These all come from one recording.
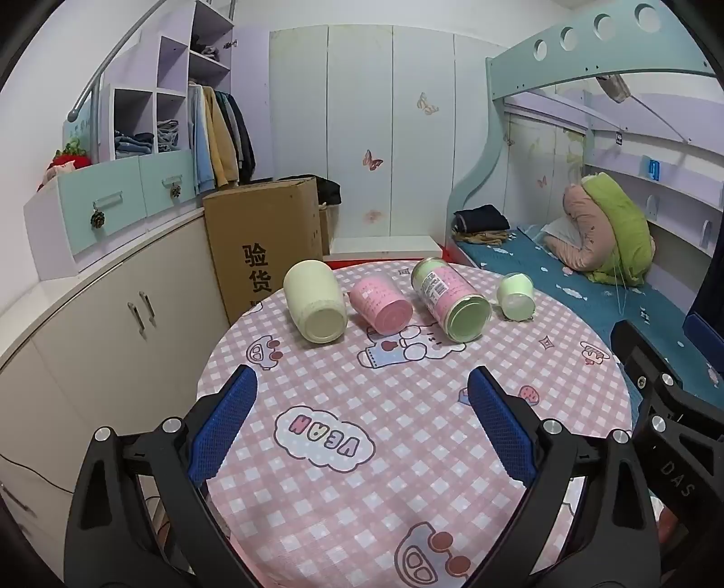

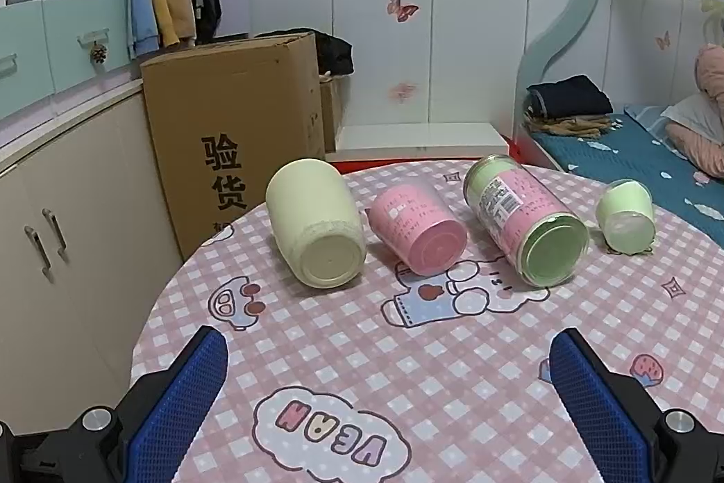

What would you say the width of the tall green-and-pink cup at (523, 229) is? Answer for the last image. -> about 0.062 m
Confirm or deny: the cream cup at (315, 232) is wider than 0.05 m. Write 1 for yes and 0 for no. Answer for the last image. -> 1
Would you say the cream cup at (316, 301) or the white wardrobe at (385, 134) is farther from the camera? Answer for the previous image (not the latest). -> the white wardrobe
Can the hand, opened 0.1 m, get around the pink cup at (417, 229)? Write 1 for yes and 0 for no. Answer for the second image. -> 1
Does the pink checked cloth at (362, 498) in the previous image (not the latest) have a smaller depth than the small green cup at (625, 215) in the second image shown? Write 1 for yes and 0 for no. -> 1
